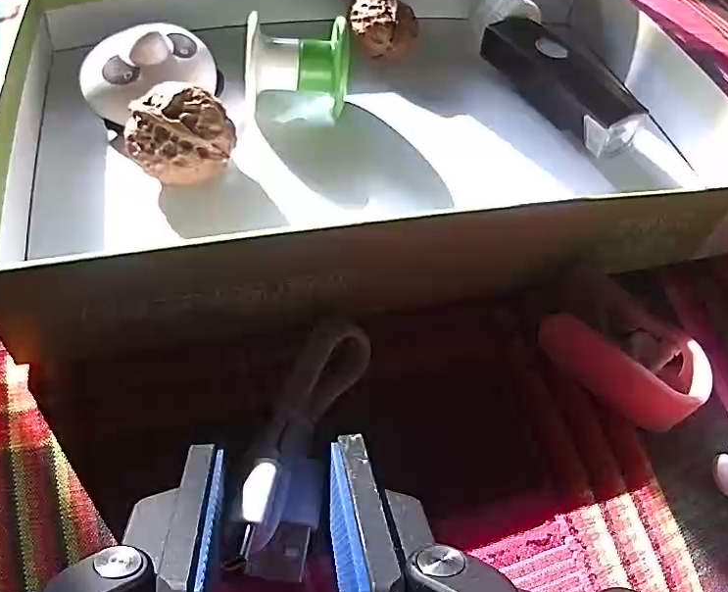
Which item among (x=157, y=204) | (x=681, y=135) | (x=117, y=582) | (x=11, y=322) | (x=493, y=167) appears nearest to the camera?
(x=117, y=582)

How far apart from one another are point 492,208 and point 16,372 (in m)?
0.115

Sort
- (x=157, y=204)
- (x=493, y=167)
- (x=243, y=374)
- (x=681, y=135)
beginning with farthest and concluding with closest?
1. (x=681, y=135)
2. (x=493, y=167)
3. (x=157, y=204)
4. (x=243, y=374)

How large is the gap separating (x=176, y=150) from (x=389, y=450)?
9.2cm

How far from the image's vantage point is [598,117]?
185 mm

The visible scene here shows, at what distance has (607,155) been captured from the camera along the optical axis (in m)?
0.200

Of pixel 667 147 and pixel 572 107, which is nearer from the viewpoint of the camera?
pixel 572 107

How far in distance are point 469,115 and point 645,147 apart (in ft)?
0.240

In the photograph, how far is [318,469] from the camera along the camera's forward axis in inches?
4.70

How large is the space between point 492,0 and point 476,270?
0.443 ft

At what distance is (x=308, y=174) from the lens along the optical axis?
0.175m

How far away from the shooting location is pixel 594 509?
12.9 cm

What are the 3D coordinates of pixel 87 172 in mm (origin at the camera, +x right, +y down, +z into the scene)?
(-81, -37, 162)

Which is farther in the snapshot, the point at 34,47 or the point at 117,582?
the point at 34,47

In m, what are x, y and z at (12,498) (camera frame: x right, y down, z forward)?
(-0.075, 0.045, 0.109)

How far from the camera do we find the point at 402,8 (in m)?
0.204

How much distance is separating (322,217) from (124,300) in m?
0.067

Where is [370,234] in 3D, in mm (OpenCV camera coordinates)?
(1, -12, 121)

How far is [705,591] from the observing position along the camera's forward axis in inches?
4.70

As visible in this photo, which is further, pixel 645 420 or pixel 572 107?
pixel 572 107

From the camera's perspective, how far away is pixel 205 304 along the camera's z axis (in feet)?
0.404

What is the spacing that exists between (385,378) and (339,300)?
0.022 metres

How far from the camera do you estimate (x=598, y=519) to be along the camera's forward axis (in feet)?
0.420
